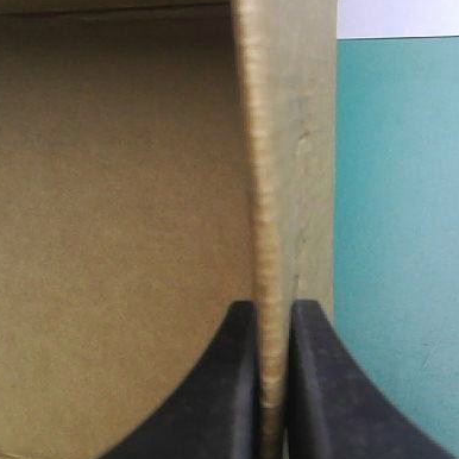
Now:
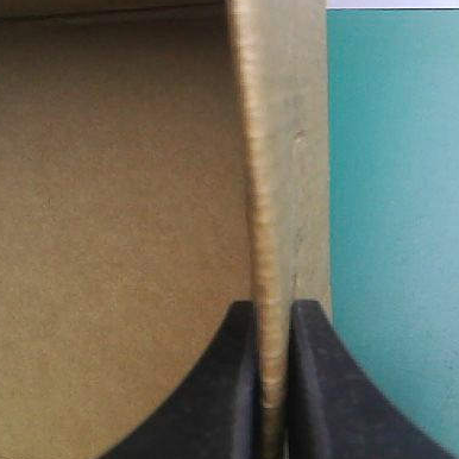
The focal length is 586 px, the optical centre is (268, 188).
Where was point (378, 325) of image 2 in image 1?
[366, 312]
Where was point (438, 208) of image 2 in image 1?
[415, 209]
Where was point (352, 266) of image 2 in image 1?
[341, 263]
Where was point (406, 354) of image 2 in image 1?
[391, 336]
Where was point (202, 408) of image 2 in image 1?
on the gripper
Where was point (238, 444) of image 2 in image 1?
on the gripper
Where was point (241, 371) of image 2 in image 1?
on the gripper
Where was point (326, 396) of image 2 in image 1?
on the gripper
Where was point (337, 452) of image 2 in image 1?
on the gripper
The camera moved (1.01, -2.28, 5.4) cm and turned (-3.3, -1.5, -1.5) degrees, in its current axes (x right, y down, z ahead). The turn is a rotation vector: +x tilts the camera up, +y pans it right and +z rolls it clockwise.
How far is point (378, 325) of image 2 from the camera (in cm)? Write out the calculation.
In image 1: (366, 312)
Lens distortion: small
Corrected for the turn = (366, 312) rotated by (3.3, 1.5, 1.5) degrees = (378, 280)
Disparity in y = 280 - 325 = -45 px
Pixels from centre = 280 - 188 = 92 px
Depth = (focal length · move down - pixels from centre · move ahead) / disparity = (586 · (-2.28) - 92 · 5.4) / (-45) = (-1336.08 - 496.8) / (-45) = -1832.88 / (-45) = 40.7 cm
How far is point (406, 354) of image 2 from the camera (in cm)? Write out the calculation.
In image 1: (391, 336)
Lens distortion: small
Corrected for the turn = (391, 336) rotated by (3.3, 1.5, 1.5) degrees = (402, 305)
Disparity in y = 305 - 354 = -49 px
Pixels from centre = 305 - 188 = 117 px
Depth = (focal length · move down - pixels from centre · move ahead) / disparity = (586 · (-2.28) - 117 · 5.4) / (-49) = (-1336.08 - 631.8) / (-49) = -1967.88 / (-49) = 40.2 cm
